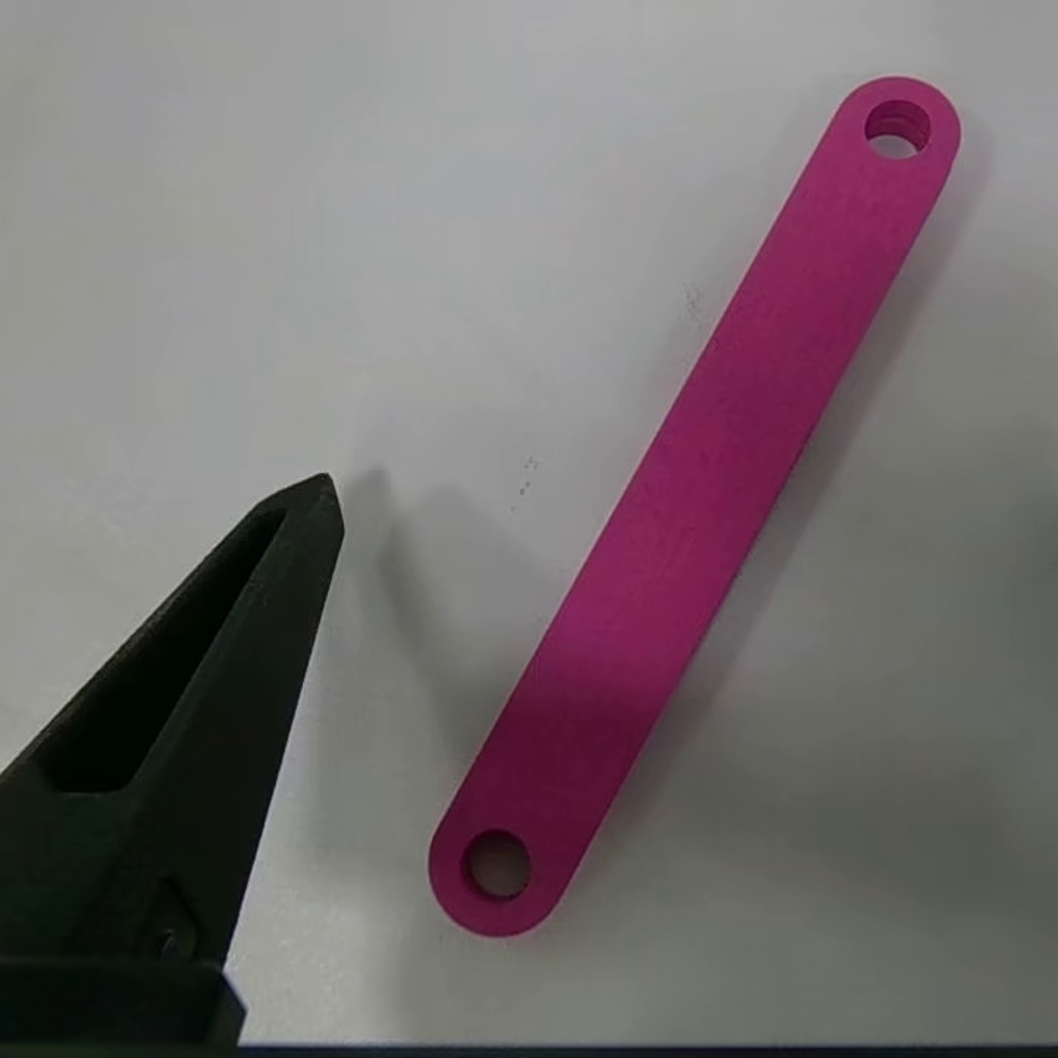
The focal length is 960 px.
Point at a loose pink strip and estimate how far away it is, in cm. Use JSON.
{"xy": [700, 500], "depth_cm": 12.6}
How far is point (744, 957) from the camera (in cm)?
12.2
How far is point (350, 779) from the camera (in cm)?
13.1
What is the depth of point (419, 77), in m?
0.152
